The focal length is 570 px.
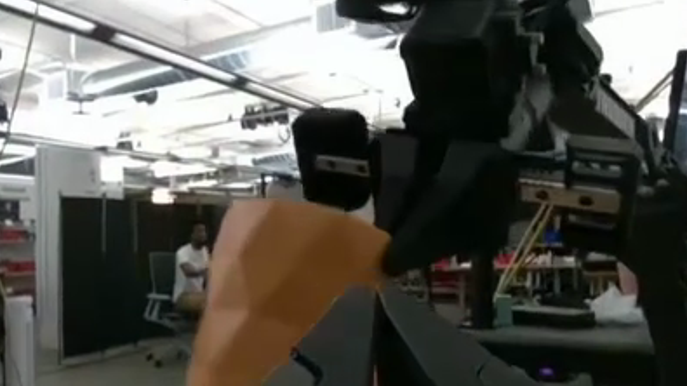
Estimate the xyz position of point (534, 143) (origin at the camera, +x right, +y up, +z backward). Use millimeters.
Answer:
(96, 25, -289)

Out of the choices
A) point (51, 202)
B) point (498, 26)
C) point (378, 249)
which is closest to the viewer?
point (378, 249)

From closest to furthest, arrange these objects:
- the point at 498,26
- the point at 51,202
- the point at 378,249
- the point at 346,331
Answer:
the point at 346,331, the point at 378,249, the point at 498,26, the point at 51,202

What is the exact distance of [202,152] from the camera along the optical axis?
17.087 feet

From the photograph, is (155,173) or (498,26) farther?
(155,173)

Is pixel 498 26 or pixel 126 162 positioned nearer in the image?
pixel 498 26

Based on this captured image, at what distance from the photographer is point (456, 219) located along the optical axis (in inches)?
10.37

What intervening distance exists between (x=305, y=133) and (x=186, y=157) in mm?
5062

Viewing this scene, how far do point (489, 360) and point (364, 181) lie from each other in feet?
0.836

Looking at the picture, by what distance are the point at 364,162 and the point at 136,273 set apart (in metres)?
4.973

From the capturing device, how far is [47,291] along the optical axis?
4.582 meters

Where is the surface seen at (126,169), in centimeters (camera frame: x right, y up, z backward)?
(-198.6, 21.3, -506.9)

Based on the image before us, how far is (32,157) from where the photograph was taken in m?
4.706

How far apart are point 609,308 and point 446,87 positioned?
0.948 metres

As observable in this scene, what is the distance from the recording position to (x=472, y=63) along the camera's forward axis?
27.4 centimetres

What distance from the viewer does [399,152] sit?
0.290 meters

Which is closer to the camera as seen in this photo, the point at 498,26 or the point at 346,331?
the point at 346,331

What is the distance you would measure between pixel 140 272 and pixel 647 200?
16.008 feet

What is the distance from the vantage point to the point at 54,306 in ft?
14.961

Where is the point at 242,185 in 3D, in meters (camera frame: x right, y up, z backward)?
(-0.946, 0.071, -5.248)

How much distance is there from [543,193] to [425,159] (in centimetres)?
6.5

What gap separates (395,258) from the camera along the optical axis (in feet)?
0.798

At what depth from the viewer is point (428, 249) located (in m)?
0.258
